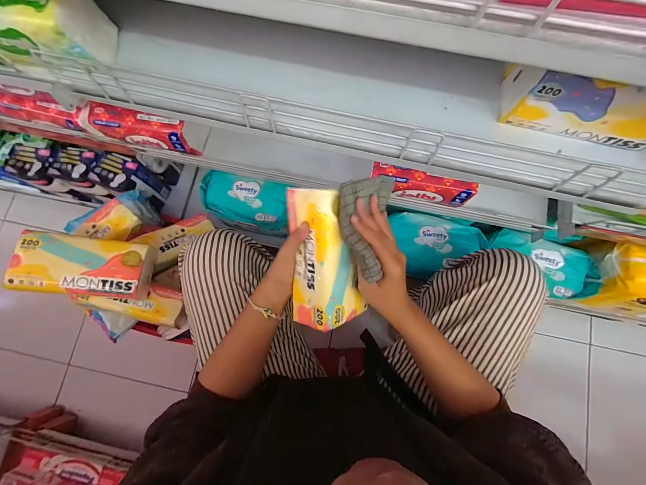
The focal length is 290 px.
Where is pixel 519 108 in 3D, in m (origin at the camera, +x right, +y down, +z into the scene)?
(0.254, -0.174, 0.372)

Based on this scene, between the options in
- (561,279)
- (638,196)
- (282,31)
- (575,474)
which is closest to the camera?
(575,474)

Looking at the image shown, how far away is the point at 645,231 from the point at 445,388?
0.47 m

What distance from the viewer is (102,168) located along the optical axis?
0.72 meters

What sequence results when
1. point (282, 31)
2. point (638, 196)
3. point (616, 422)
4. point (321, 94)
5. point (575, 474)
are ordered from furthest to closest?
point (616, 422) > point (321, 94) > point (282, 31) > point (638, 196) > point (575, 474)

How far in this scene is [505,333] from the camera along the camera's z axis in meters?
0.44

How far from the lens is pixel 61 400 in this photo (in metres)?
0.91

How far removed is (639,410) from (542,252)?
927 millimetres

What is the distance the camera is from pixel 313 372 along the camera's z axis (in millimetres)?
529

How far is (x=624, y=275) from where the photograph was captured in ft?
1.90

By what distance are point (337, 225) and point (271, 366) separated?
0.28 m

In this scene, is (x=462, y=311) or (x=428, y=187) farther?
(x=428, y=187)

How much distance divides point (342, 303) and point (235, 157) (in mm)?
448

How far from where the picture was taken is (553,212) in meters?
0.59

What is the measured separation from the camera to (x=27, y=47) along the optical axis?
39.5 centimetres

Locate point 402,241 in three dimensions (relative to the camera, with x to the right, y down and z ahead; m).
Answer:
(0.182, -0.003, 0.656)

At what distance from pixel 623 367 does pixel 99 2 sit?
175.2 centimetres

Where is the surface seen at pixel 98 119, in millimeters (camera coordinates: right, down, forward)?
(-431, -236, 552)

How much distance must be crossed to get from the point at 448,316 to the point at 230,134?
22.54 inches

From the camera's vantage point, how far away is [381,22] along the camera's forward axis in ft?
1.53

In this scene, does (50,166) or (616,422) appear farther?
(616,422)

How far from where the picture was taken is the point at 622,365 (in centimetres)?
105.2

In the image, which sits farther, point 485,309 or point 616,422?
point 616,422
